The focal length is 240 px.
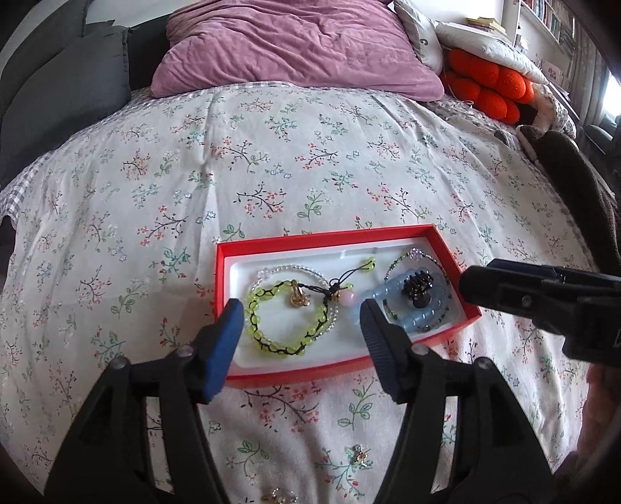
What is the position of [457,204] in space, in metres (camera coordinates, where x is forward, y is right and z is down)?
(0.276, 0.218, -0.054)

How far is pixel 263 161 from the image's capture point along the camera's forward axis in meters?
0.29

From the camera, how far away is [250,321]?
0.14 meters

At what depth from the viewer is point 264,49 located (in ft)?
1.38

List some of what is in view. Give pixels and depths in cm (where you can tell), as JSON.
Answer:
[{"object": "purple pillow", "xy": [295, 50], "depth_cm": 43.3}, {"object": "clear bead bracelet", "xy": [288, 267]}, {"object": "orange cushion", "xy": [490, 83]}, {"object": "small gold charm", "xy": [299, 299], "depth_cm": 15.5}, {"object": "yellow-green bead bracelet", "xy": [272, 326]}, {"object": "red box", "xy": [326, 237], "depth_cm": 17.1}]

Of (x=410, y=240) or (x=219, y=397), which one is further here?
(x=410, y=240)

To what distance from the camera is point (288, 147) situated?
0.30 meters

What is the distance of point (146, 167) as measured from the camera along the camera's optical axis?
0.908 ft

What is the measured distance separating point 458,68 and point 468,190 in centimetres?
66.2

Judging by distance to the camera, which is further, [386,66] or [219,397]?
[386,66]

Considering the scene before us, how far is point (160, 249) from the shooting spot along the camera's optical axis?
206mm

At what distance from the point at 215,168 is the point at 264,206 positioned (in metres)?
0.09

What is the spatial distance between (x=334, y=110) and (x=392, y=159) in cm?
12.8

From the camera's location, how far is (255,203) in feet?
0.82

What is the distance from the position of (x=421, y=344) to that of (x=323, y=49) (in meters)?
0.62

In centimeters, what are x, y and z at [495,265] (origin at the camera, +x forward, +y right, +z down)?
(11.9, 13.0, 1.5)

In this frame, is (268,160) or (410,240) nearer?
(410,240)

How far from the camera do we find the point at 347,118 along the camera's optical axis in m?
0.34
